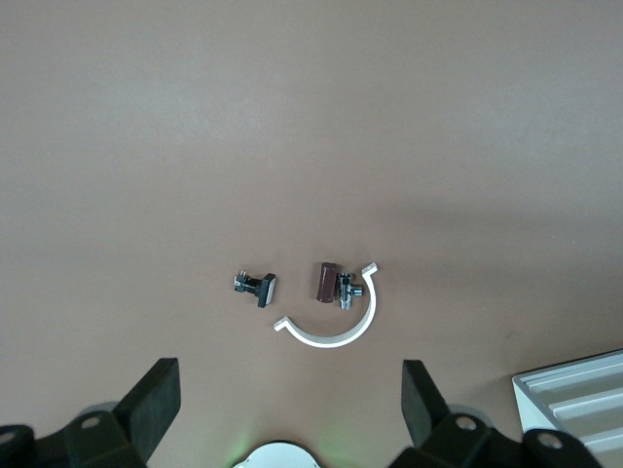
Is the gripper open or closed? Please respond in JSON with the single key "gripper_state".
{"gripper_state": "open"}

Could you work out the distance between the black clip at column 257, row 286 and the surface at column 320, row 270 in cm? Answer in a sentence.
The distance of the black clip at column 257, row 286 from the surface at column 320, row 270 is about 10.7 cm.

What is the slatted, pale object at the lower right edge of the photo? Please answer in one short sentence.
It appears to be part of a white rack or tray with parallel slats.

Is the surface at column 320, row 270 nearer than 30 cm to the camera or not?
no

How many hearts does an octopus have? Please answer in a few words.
Three hearts.

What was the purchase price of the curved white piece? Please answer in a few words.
Cannot be determined from the photo.

